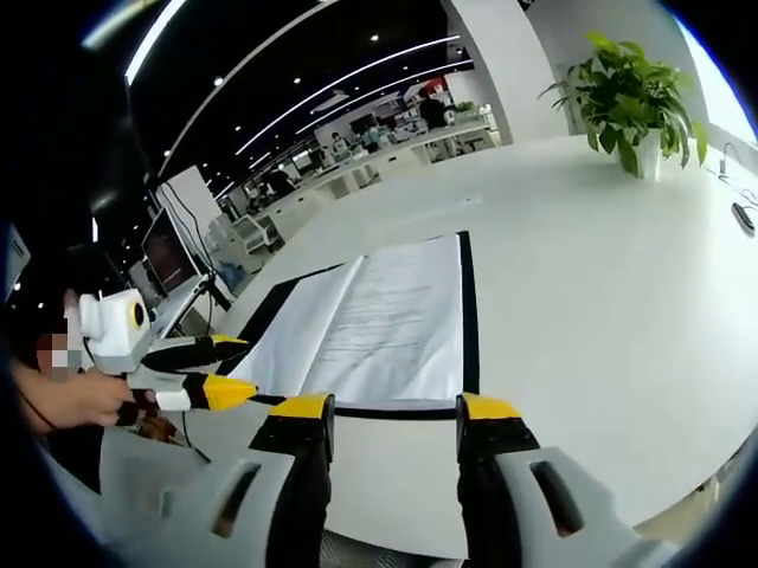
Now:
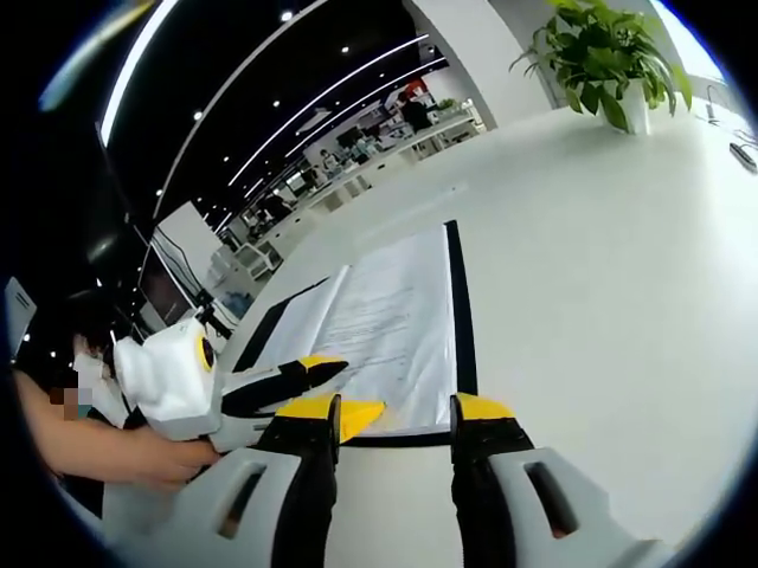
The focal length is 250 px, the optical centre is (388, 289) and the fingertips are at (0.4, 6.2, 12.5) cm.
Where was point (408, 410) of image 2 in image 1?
[420, 386]
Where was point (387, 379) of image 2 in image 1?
[401, 360]
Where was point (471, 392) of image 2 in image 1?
[475, 390]
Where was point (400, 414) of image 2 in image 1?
[413, 389]
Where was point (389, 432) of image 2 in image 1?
[399, 404]
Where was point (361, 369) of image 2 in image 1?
[376, 351]
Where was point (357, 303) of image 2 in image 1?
[372, 292]
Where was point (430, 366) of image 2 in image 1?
[440, 352]
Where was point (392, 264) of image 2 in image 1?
[408, 262]
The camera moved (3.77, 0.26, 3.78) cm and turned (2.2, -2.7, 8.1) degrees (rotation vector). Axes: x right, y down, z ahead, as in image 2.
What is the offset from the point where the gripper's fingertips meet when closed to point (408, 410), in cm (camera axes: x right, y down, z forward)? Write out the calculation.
Same point in image 1: (420, 386)
Lens distortion: too large to triangulate
Depth by eye ≈ 16.4 cm
Right of the camera ≈ 1.4 cm
Down from the camera ≈ 8.6 cm
Offset = (right, down, depth) - fingertips = (1.4, 8.6, 16.4) - (0.4, 6.2, 12.5) = (1.0, 2.4, 3.9) cm
Between the fingers? no
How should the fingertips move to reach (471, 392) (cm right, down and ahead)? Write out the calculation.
Same point in image 1: (475, 390)
Lens distortion: too large to triangulate
Depth by eye ≈ 15.9 cm
Right of the camera ≈ 5.9 cm
Down from the camera ≈ 7.3 cm
Offset = (right, down, depth) - fingertips = (5.9, 7.3, 15.9) - (0.4, 6.2, 12.5) = (5.5, 1.1, 3.4) cm
Between the fingers? no
